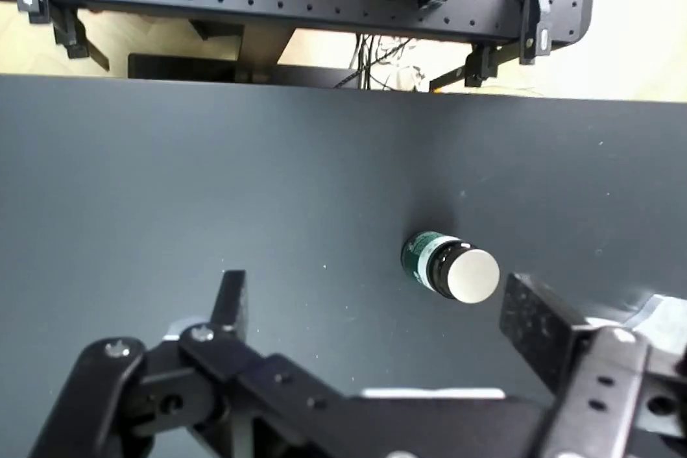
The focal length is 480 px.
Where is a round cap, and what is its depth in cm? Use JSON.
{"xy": [472, 281], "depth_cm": 48.0}
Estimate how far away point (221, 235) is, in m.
0.552
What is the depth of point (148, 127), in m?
0.523
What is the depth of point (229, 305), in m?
0.130
